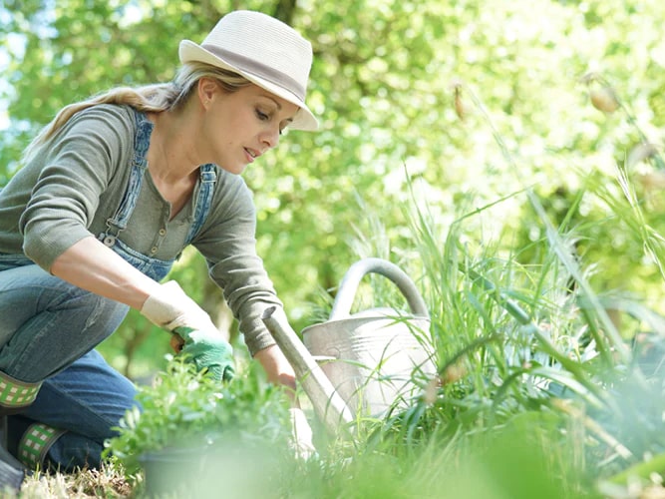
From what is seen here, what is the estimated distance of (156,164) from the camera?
7.09ft

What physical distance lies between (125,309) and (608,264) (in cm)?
869

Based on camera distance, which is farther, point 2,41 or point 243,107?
point 2,41

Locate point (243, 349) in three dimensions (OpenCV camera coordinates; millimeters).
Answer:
(-329, 371, 2952)

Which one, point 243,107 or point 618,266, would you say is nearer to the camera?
point 243,107

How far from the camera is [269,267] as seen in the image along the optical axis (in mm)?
8035

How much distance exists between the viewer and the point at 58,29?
22.3 ft

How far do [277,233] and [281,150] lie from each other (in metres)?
0.74

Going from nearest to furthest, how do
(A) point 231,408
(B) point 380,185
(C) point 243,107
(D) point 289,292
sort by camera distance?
1. (A) point 231,408
2. (C) point 243,107
3. (B) point 380,185
4. (D) point 289,292

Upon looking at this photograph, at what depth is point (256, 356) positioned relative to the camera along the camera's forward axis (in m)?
2.16

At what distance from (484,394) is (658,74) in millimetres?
8518

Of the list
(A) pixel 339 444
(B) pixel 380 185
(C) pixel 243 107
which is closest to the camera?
(A) pixel 339 444

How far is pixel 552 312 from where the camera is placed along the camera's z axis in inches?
76.5

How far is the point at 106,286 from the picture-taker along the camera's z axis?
5.40 feet

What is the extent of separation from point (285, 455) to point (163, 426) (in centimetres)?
28

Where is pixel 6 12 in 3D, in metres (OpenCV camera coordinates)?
(-2.89, -2.10, 7.02)

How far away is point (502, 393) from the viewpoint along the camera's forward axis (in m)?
1.25

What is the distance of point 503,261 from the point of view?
2.11 m

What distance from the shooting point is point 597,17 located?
25.3ft

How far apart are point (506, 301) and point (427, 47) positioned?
20.2 ft

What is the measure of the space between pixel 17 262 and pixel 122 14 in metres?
5.23

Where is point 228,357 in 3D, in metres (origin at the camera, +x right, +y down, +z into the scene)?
(-0.22, 0.23, 1.73)

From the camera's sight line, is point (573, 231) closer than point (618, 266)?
Yes
